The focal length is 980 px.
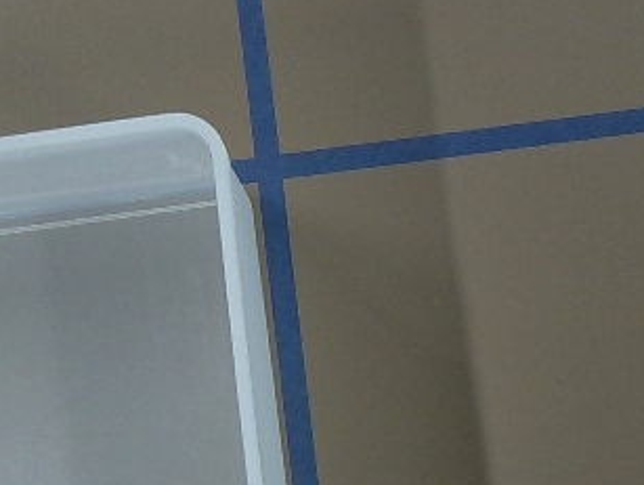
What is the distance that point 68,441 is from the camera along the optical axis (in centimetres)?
39.2

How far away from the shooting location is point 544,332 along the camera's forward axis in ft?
1.244

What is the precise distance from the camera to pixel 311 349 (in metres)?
0.387

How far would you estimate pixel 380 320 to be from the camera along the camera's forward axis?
0.385 metres

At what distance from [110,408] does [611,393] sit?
0.195m

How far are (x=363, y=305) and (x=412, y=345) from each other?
2.5 cm

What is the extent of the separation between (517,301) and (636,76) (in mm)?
103

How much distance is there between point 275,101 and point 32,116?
0.096 meters

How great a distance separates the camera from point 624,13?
0.383 metres

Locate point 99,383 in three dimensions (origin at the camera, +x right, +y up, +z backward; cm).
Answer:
(-8.5, -5.4, -39.2)

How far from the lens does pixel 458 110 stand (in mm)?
386

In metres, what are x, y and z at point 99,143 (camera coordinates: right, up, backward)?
(-0.067, 0.030, -0.304)

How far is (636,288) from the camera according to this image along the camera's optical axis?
377 millimetres

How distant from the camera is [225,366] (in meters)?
0.388

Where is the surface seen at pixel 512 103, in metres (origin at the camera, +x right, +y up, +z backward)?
(0.076, 0.056, -0.385)

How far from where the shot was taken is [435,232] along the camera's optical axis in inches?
15.15

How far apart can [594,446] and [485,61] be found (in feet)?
0.519

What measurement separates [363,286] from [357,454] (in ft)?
0.212
